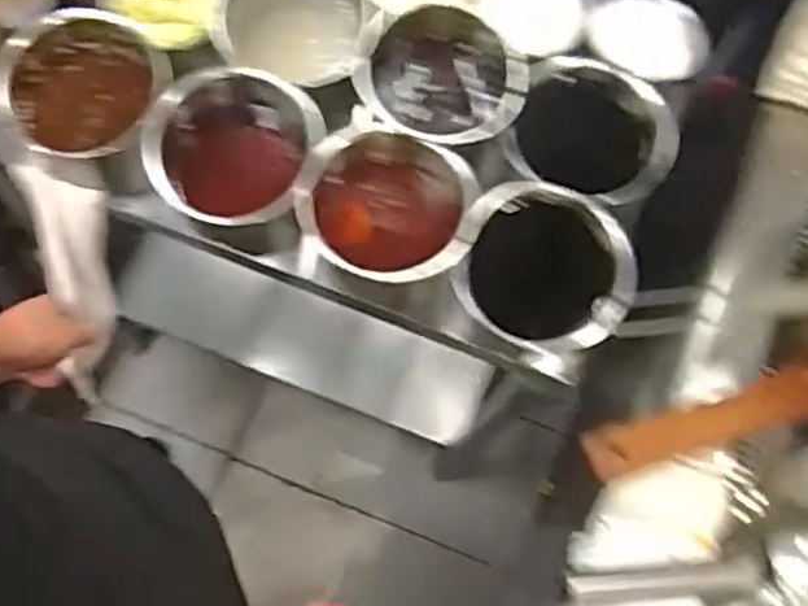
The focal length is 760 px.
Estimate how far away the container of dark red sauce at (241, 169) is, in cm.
75.7
